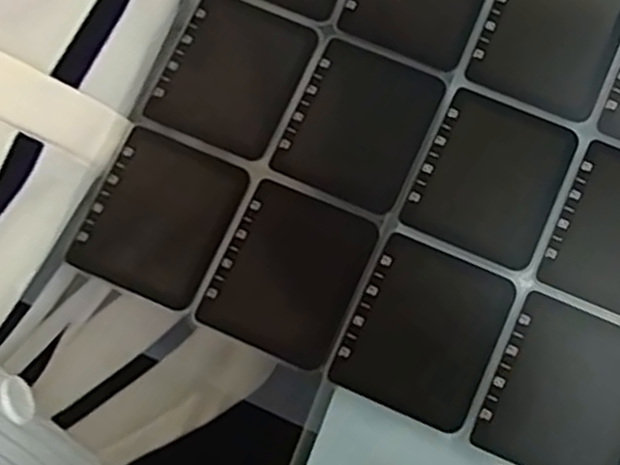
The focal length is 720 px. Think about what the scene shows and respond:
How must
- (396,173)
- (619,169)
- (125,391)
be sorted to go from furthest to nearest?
(125,391) → (396,173) → (619,169)

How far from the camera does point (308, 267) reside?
26.7 cm

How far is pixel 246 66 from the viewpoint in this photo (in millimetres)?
286

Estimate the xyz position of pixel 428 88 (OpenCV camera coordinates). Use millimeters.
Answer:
(44, -54, 264)

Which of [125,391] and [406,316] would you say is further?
[125,391]

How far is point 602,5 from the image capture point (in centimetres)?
24.2

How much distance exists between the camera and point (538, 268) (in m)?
0.24

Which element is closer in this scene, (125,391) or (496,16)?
(496,16)

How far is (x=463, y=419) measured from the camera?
242 mm

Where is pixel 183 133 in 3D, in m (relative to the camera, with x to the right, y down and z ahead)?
(-0.044, -0.037, 0.286)

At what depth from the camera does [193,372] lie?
0.36 m

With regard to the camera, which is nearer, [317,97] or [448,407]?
[448,407]

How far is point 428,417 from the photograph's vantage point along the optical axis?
0.802 ft

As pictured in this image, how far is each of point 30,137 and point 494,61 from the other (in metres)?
0.16

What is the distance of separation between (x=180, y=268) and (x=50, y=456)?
0.08 m

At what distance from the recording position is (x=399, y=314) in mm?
253

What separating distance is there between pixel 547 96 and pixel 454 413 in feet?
0.39

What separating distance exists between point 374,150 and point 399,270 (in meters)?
0.05

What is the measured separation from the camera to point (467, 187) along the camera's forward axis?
0.25 metres

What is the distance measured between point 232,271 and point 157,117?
0.215 feet

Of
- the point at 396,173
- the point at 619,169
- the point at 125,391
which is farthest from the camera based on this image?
the point at 125,391

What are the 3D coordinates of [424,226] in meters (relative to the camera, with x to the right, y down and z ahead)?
(0.041, -0.002, 0.255)

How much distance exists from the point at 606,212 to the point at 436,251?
6.2cm
